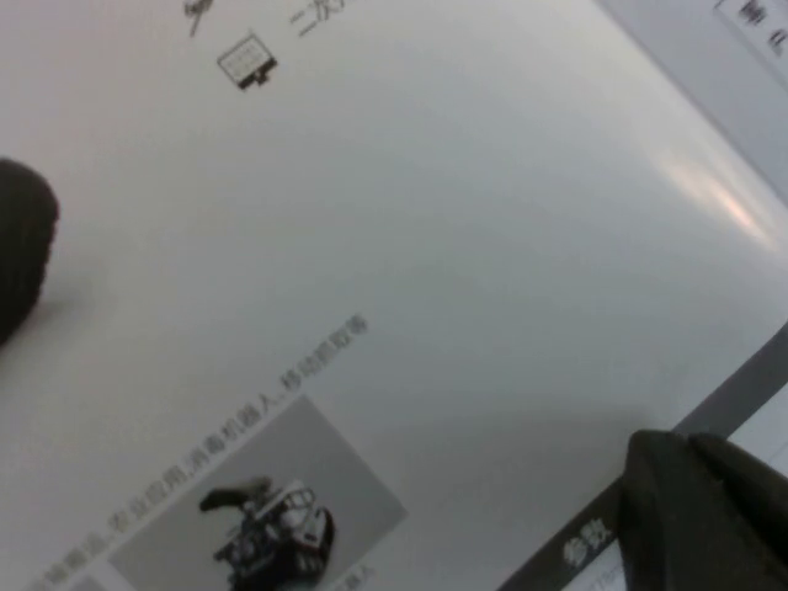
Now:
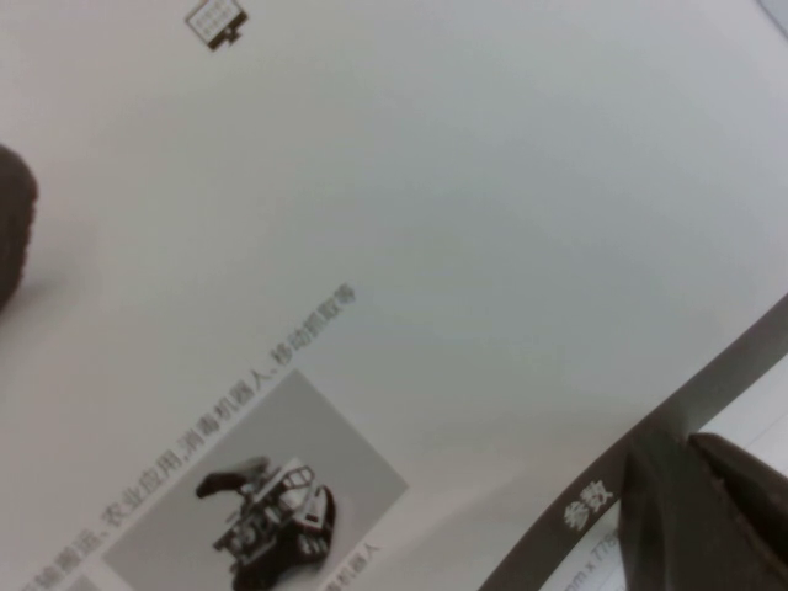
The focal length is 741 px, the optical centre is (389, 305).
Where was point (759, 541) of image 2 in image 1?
on the gripper
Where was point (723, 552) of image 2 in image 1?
on the gripper
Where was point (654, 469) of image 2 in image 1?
on the gripper
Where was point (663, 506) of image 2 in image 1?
on the gripper
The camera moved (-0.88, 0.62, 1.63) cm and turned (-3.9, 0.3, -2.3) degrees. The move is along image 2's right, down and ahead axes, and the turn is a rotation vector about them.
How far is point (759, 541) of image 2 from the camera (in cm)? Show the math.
In image 1: it moves with the camera, so can't triangulate
Depth ≈ 8.2 cm
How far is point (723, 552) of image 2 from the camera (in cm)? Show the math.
In image 1: it moves with the camera, so can't triangulate
Depth ≈ 7.9 cm
